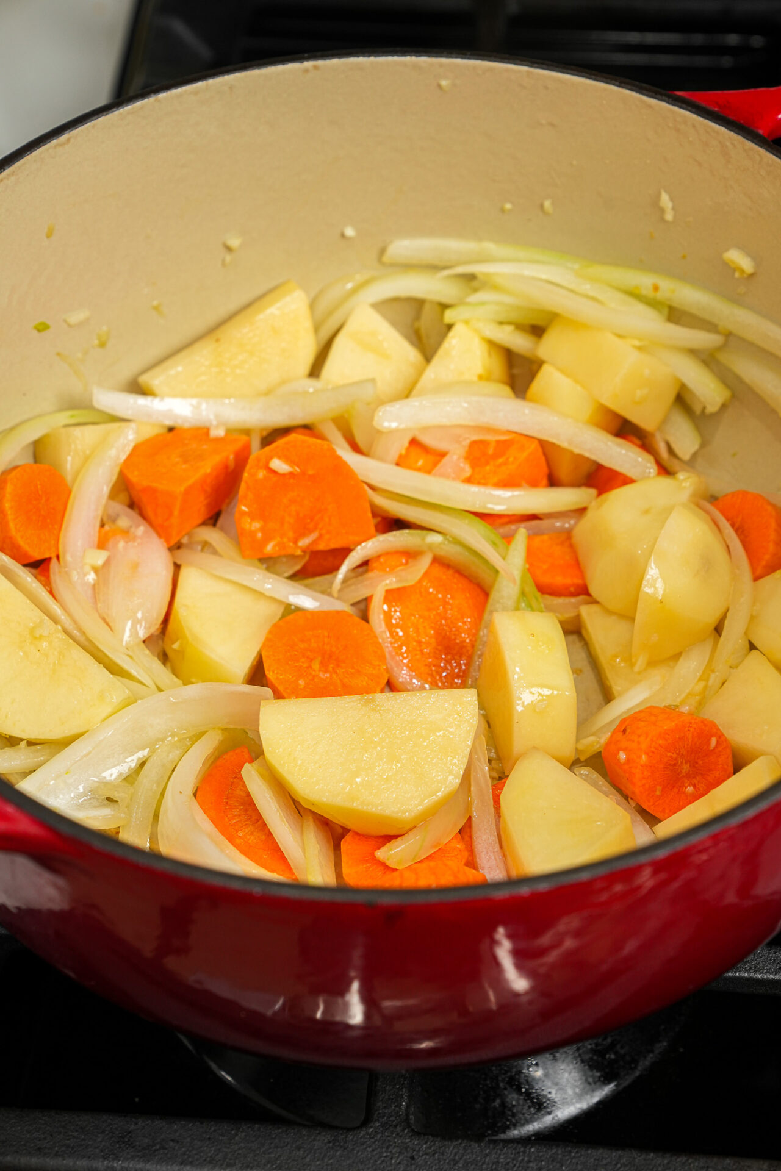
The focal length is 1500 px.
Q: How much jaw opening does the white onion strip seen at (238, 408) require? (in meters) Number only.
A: 0.008
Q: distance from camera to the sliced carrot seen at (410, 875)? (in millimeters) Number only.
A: 325
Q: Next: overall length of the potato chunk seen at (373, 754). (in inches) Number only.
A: 1.7
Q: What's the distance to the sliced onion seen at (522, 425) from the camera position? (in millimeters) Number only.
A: 405
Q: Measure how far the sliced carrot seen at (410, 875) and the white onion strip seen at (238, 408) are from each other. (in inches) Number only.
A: 5.8
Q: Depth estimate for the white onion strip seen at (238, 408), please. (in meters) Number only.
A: 0.409
